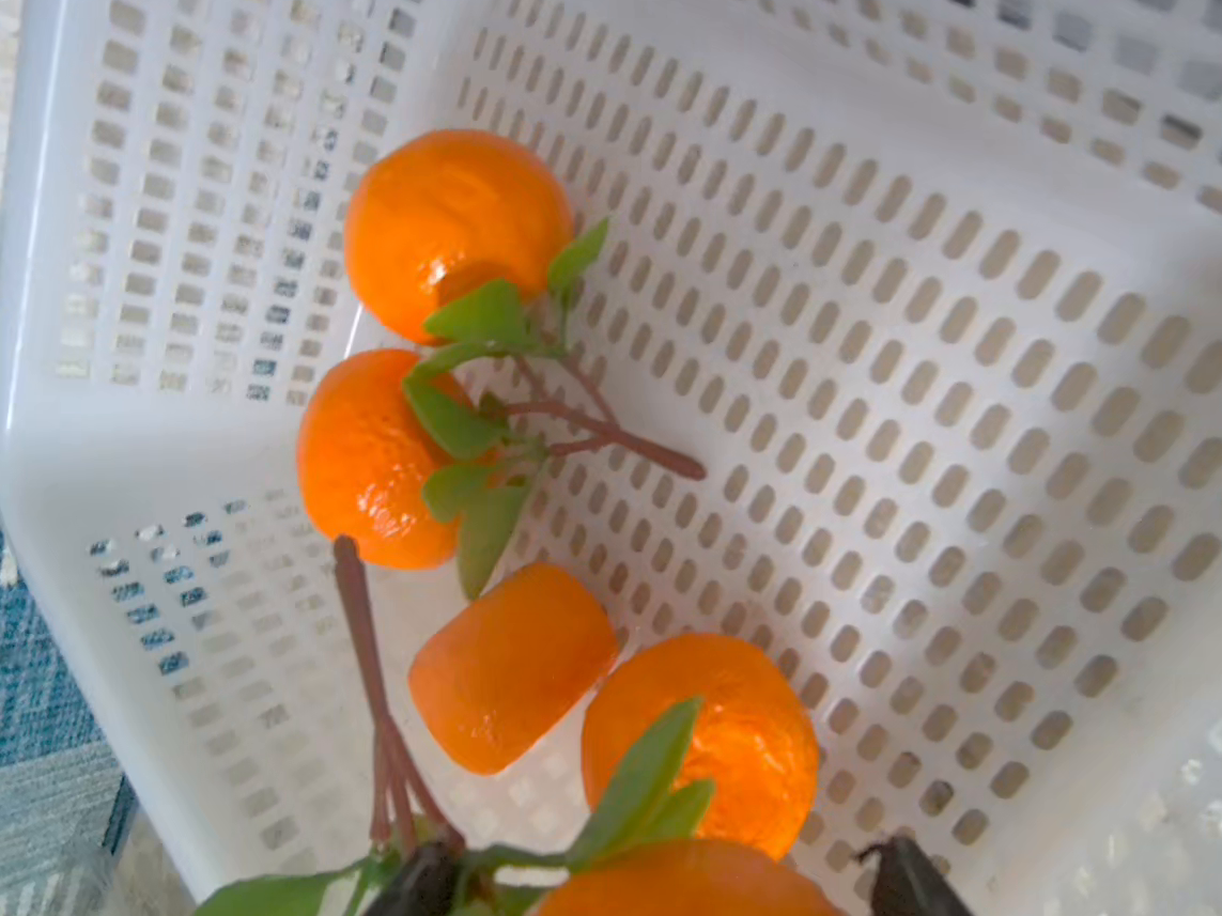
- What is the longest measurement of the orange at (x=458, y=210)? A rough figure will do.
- 0.06 m
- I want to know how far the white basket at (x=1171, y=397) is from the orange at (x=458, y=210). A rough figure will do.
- 0.17 m
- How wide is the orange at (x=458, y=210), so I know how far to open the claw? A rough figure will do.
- 0.04 m
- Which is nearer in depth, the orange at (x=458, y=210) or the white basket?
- the white basket
